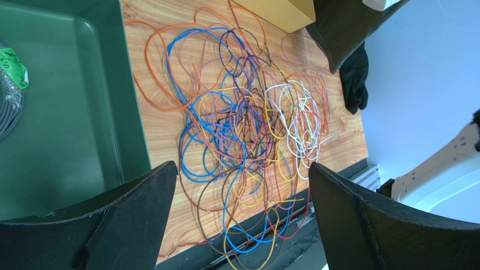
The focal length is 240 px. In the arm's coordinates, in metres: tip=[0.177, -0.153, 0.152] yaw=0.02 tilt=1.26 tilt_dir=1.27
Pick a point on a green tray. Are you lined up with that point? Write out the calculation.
Green tray: pixel (74, 152)
Where the gripper would land if lowered straight down: (143, 179)
Gap right in the picture ≈ -0.064 m
Gap up in the picture ≈ 0.019 m
Picture right, in the arm's axes = (cos(yaw), sin(yaw)) = (cos(0.02), sin(0.02)) = (1.000, 0.020)
Picture up, in the arm's axes = (-sin(yaw), cos(yaw)) = (-0.020, 1.000)
Move = gap right * picture right + gap up * picture up = -0.064 * (1.000, 0.020) + 0.019 * (-0.020, 1.000) = (-0.064, 0.018) m
Goal = tip + move = (0.177, -0.153) + (-0.064, 0.018) = (0.113, -0.135) m
Distance to move = sqrt((-0.064)^2 + 0.018^2) = 0.066 m
Lined up (within 0.02 m)? 0.066 >= 0.02, so no
